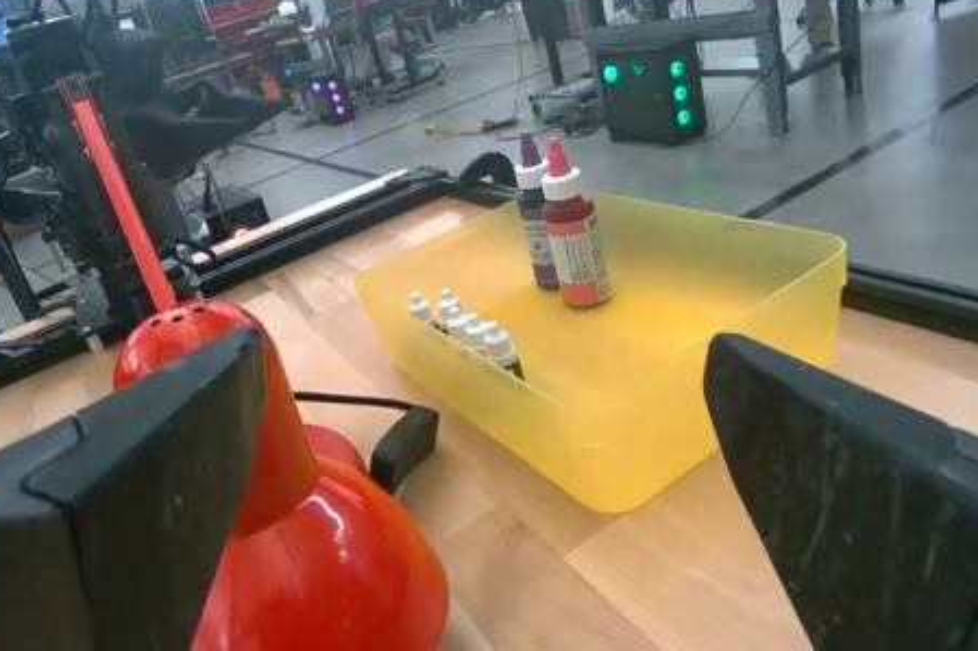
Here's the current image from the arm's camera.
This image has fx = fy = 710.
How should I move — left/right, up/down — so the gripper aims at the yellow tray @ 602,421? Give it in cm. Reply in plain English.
Jog 6.5 cm right and 11.2 cm down.

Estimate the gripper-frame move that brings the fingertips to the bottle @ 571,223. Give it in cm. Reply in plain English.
The hand-frame displacement from the fingertips to the bottle @ 571,223 is 9.1 cm right, 8.9 cm down and 36.5 cm forward.

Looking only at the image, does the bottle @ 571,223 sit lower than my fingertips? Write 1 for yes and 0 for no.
0.

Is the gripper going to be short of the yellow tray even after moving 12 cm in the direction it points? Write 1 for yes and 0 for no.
1

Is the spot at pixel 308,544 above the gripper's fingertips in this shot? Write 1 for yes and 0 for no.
0.

